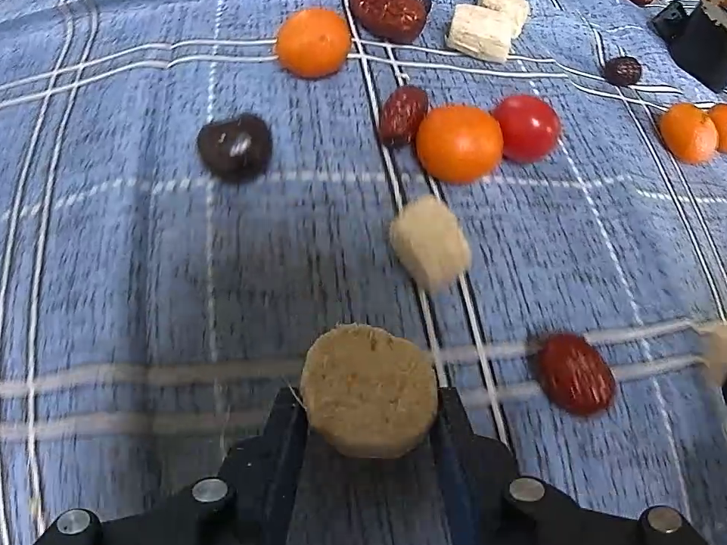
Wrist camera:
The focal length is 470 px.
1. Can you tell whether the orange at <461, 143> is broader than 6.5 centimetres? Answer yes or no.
No.
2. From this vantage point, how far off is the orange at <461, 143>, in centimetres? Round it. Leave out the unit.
16
